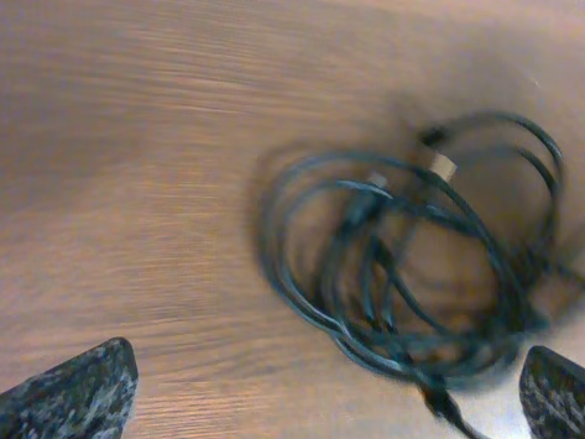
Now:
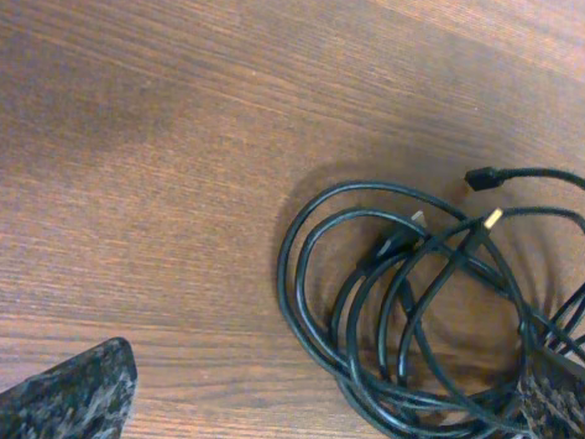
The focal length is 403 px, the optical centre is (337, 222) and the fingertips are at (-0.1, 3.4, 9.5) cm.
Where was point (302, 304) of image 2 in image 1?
[289, 278]
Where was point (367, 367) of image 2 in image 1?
[356, 321]
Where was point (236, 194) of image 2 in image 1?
[213, 192]
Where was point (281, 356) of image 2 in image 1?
[279, 327]
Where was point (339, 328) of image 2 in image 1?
[326, 292]
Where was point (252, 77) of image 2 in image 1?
[207, 86]
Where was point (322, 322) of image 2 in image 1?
[310, 290]
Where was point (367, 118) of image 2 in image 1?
[319, 102]
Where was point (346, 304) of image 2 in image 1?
[329, 271]
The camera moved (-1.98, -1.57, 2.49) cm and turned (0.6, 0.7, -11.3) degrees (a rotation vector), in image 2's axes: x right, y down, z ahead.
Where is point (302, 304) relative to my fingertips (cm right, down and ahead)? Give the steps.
Match in image 1: (289, 278)
Lens distortion: small
Without the rotation = (289, 278) rotated by (-0.6, -0.7, 11.3) degrees = (273, 271)
Shift in y = 271 - 304 = -33 px
Pixels from centre = 271 - 222 = 49 px
Depth = (focal length × move down - pixels from centre × move ahead) / shift = (403 × (-1.57) - 49 × 2.49) / (-33) = (-632.71 - 122.01) / (-33) = -754.72 / (-33) = 22.9 cm
Right of the camera = (x - centre x) × depth / focal length = (302 - 337) × 22.9 / 403 = -2.0 cm
Down from the camera = (y - centre y) × depth / focal length = (304 - 222) × 22.9 / 403 = 4.7 cm
Offset = (right, down, depth) - fingertips = (-2.0, 4.7, 22.9) - (-0.1, 3.4, 9.5) = (-1.9, 1.3, 13.4) cm
If I closed now, would that point be between the fingertips? no
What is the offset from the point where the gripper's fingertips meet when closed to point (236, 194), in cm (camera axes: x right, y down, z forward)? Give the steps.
Match in image 1: (213, 192)
Lens distortion: small
Without the rotation = (213, 192) rotated by (-0.6, -0.7, 11.3) degrees = (216, 172)
Shift in y = 172 - 194 = -22 px
Pixels from centre = 172 - 222 = -50 px
Depth = (focal length × move down - pixels from centre × move ahead) / shift = (403 × (-1.57) - (-50) × 2.49) / (-22) = (-632.71 - (-124.5)) / (-22) = -508.21 / (-22) = 23.1 cm
Right of the camera = (x - centre x) × depth / focal length = (236 - 337) × 23.1 / 403 = -5.8 cm
Down from the camera = (y - centre y) × depth / focal length = (194 - 222) × 23.1 / 403 = -1.6 cm
Offset = (right, down, depth) - fingertips = (-5.8, -1.6, 23.1) - (-0.1, 3.4, 9.5) = (-5.7, -5.0, 13.6) cm
If I closed now, would that point be between the fingertips? no
